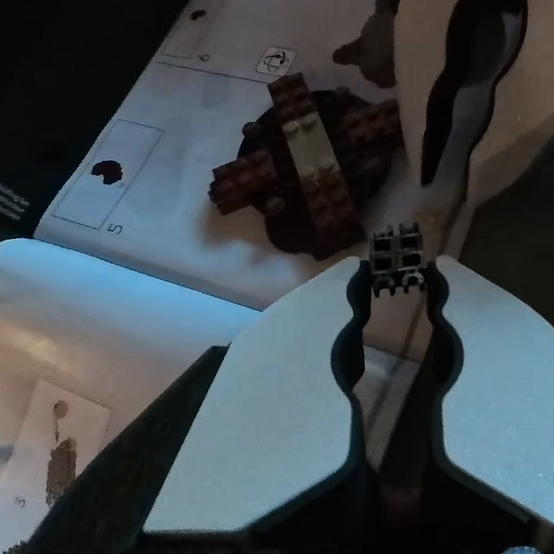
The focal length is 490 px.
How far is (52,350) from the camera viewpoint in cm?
20.3

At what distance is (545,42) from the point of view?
0.414ft

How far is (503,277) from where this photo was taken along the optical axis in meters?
0.160

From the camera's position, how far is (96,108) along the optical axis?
25.0 cm

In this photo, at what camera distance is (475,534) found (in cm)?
6.4

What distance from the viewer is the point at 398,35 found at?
0.158 metres

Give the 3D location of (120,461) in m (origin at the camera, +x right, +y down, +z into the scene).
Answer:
(-0.022, 0.028, 0.080)

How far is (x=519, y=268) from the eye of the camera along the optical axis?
0.159m

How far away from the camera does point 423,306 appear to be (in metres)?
0.166

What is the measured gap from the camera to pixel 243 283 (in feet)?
0.643
